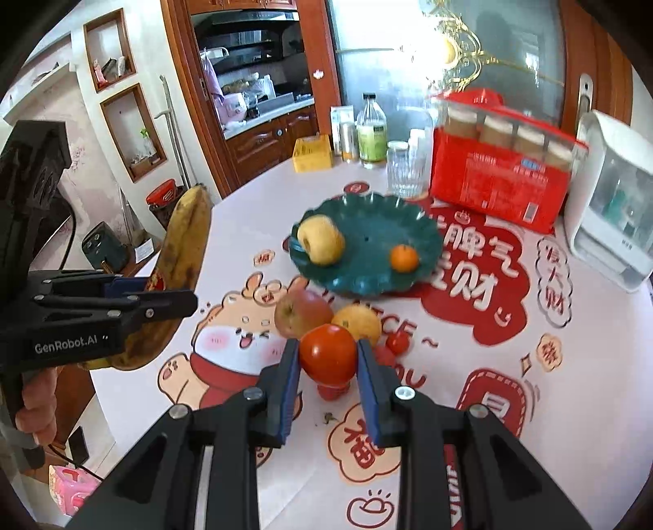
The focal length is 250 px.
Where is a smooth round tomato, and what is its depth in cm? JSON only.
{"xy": [327, 354], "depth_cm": 10.7}
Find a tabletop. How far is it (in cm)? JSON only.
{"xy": [490, 367], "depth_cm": 23.8}
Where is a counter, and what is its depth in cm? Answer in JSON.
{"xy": [269, 116], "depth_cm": 131.4}
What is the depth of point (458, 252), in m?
0.36
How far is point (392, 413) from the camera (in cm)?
7.3
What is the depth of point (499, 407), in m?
0.20
